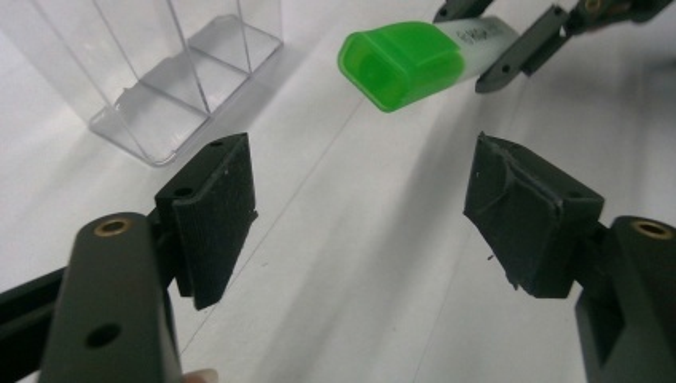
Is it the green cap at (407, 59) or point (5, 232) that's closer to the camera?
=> The green cap at (407, 59)
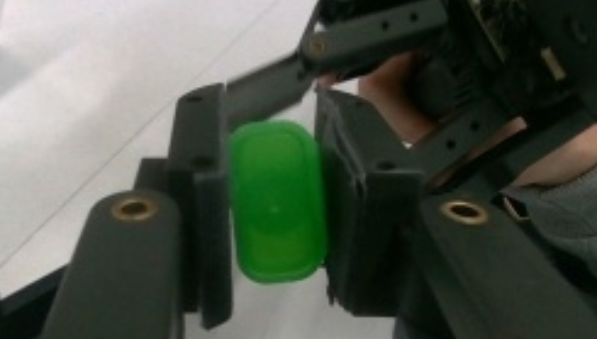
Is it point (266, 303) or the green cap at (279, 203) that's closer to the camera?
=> The green cap at (279, 203)
